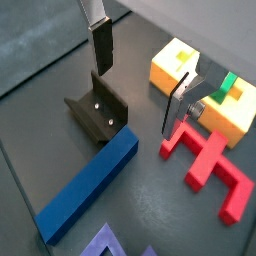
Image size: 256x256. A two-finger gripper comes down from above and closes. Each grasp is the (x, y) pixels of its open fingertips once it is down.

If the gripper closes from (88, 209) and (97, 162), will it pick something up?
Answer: No

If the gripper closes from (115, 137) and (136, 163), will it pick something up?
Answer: No

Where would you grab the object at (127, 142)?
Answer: [[92, 155], [98, 214]]

